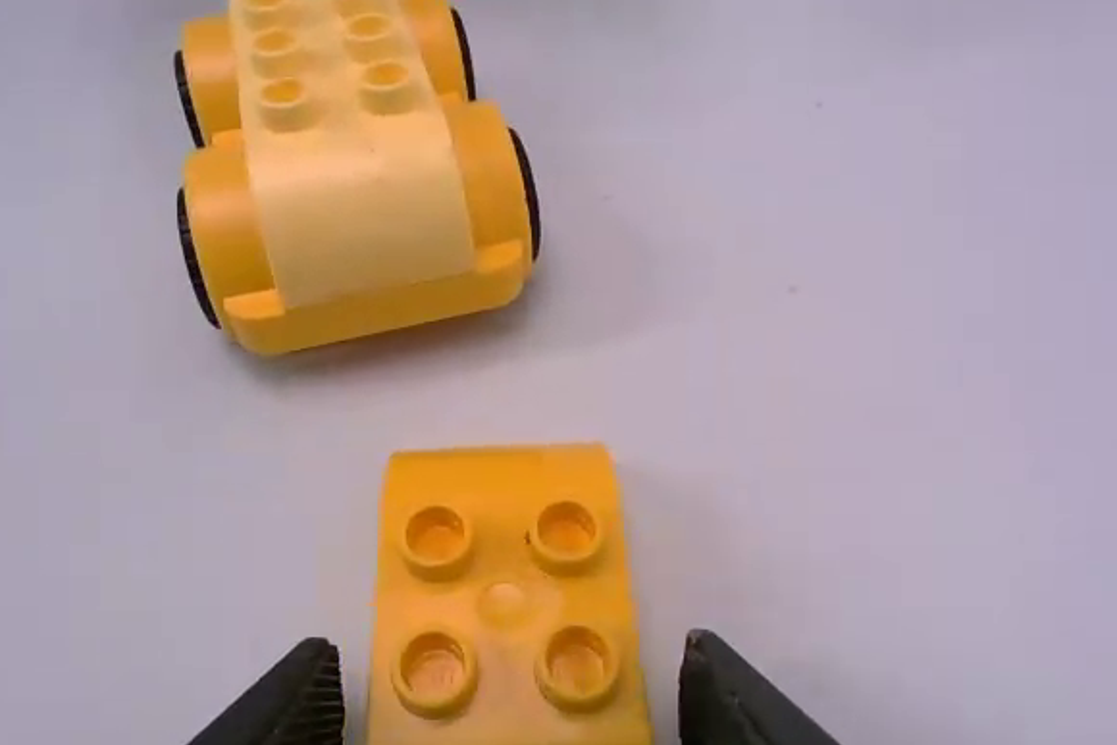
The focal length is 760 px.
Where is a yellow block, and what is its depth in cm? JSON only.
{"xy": [507, 697], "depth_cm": 8.5}
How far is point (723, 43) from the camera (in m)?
0.207
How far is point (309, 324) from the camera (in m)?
0.125
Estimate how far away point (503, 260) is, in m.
0.127
